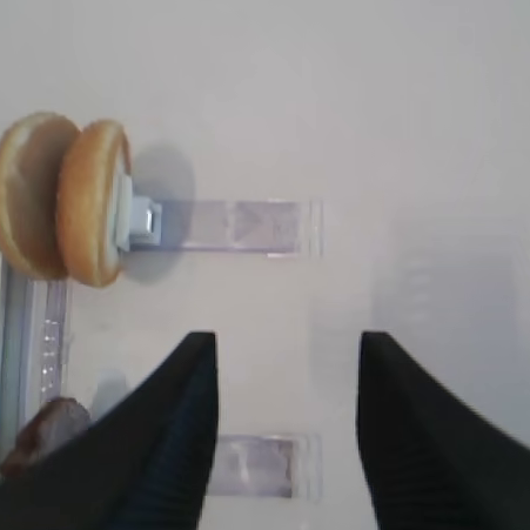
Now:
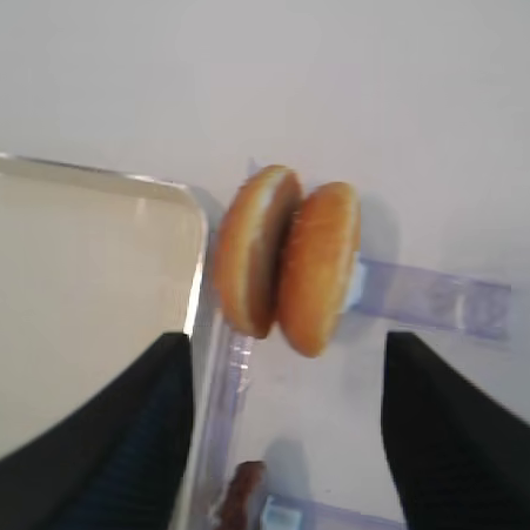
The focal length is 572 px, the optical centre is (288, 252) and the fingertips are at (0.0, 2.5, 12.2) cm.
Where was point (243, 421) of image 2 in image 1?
[69, 371]
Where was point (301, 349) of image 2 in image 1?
[83, 278]
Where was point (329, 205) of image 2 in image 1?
[88, 137]
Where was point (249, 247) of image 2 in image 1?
[7, 182]
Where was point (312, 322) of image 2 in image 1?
[79, 245]
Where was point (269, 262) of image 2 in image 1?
[39, 199]
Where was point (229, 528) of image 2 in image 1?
[21, 448]
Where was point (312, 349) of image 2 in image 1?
[89, 274]
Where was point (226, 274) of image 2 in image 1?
out of view
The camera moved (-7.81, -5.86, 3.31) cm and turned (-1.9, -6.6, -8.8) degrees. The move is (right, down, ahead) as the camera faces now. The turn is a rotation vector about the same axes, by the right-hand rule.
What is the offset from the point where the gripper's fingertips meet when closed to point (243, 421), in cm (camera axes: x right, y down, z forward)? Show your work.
Match in image 1: (69, 371)
Lens distortion: small
Without the rotation = (69, 371) rotated by (1.9, 6.6, 8.8) degrees = (129, 319)
Shift in x = 129 − 243 = -114 px
Pixels from centre = 129 − 288 = -159 px
Depth = (focal length × move right − pixels from centre × move ahead) / shift = (572 × (-7.81) − (-159) × 3.31) / (-114) = (-4467.32 − (-526.29)) / (-114) = -3941.03 / (-114) = 34.6 cm
Right of the camera = (x − centre x) × depth / focal length = (243 − 288) × 34.6 / 572 = -2.7 cm
Down from the camera = (y − centre y) × depth / focal length = (421 − 252) × 34.6 / 572 = 10.2 cm
From the fingertips = (right, down, depth) − fingertips = (-2.7, 10.2, 34.6) − (0.0, 2.5, 12.2) = (-2.7, 7.7, 22.4) cm
Would closing now pinch that exact spot? no
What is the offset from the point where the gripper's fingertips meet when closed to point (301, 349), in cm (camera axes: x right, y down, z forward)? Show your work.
Match in image 1: (83, 278)
Lens distortion: small
Without the rotation = (83, 278) rotated by (1.9, 6.6, 8.8) degrees = (154, 233)
Shift in x = 154 − 301 = -147 px
Pixels from centre = 154 − 288 = -134 px
Depth = (focal length × move right − pixels from centre × move ahead) / shift = (572 × (-7.81) − (-134) × 3.31) / (-147) = (-4467.32 − (-443.54)) / (-147) = -4023.78 / (-147) = 27.4 cm
Right of the camera = (x − centre x) × depth / focal length = (301 − 288) × 27.4 / 572 = 0.6 cm
Down from the camera = (y − centre y) × depth / focal length = (349 − 252) × 27.4 / 572 = 4.6 cm
From the fingertips = (right, down, depth) − fingertips = (0.6, 4.6, 27.4) − (0.0, 2.5, 12.2) = (0.6, 2.1, 15.2) cm
Would closing now pinch that exact spot? no
